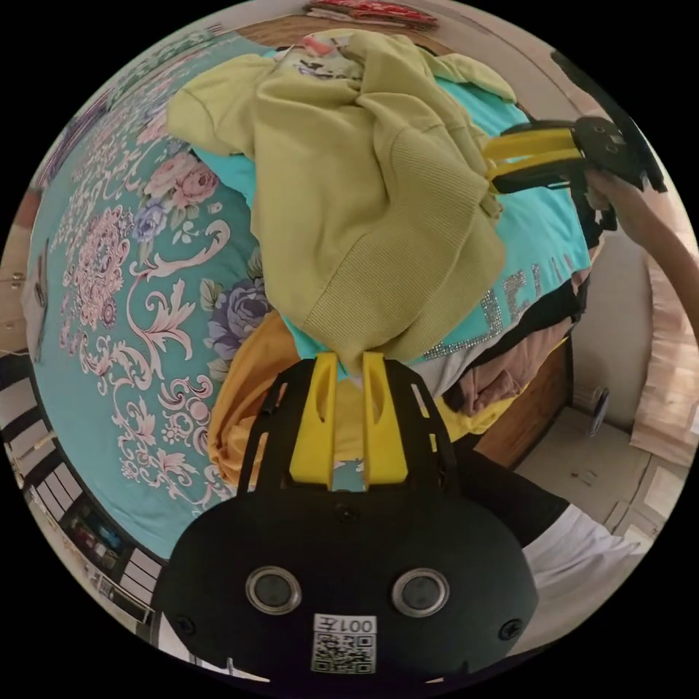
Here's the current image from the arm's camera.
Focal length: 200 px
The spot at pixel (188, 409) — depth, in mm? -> ~241 mm
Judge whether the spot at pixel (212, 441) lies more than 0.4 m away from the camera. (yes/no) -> no
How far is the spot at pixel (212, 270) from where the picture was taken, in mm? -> ~218 mm
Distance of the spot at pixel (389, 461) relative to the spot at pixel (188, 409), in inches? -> ~12.5 in
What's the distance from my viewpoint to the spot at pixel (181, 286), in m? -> ~0.212 m
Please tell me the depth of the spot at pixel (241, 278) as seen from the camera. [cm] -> ~22.7 cm
